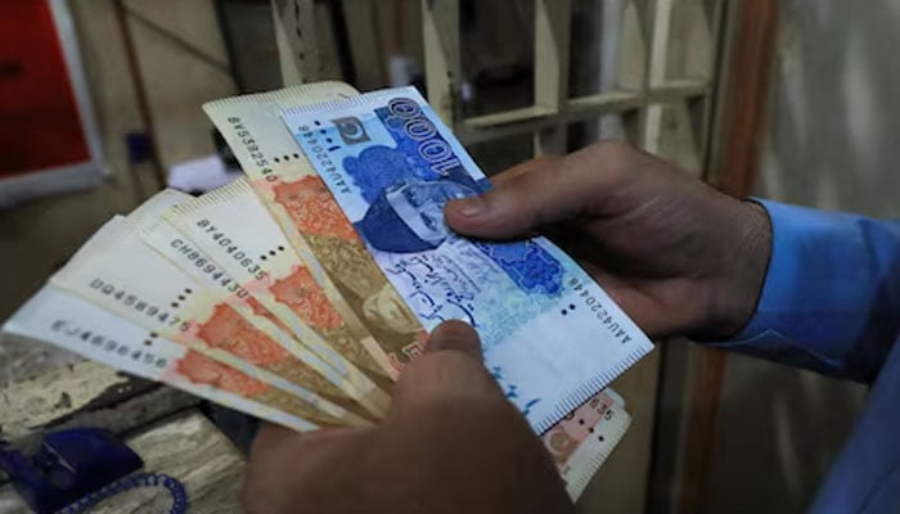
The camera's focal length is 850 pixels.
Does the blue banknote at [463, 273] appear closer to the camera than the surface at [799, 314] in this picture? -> yes
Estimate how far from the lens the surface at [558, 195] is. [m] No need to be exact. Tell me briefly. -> Roughly 0.32m from the viewpoint.
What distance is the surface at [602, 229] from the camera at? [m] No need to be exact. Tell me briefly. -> Close to 0.35m.
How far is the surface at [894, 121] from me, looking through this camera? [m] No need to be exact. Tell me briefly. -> Depth: 0.45m.
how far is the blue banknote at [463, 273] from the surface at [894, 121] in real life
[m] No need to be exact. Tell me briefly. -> Around 0.28m, point to point.
